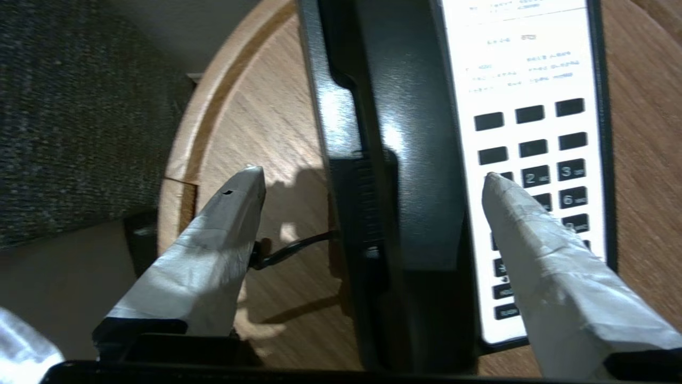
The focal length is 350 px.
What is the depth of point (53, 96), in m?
0.293
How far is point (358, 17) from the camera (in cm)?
14.9
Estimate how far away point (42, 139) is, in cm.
27.8
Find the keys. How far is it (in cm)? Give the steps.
Location: (573, 171)
Opposite edges: (558, 172), (584, 167)
Apparent span = sqrt((584 - 558)^2 + (172 - 167)^2) = 26 px
Physical span ≈ 1.4 cm
Depth = focal length * physical span / apparent span = 350 * 1.4 / 26 = 18.8 cm
